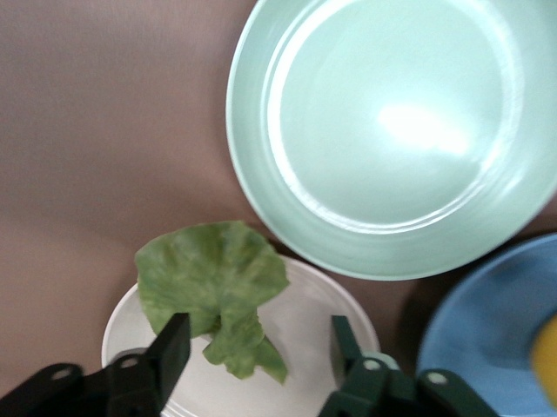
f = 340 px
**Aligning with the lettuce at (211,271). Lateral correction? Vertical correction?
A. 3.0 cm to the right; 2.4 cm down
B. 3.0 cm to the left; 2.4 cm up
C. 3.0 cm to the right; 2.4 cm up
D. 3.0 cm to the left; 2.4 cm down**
B

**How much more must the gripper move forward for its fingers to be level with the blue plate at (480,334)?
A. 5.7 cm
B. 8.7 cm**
B

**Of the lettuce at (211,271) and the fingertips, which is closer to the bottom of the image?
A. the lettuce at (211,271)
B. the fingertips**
B

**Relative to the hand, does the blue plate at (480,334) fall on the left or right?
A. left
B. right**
B

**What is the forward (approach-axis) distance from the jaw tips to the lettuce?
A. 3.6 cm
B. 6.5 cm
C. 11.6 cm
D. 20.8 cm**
A

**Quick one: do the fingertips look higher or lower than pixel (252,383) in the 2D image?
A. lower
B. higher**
B

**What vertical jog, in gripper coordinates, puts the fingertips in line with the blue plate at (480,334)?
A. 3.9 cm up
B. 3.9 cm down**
B

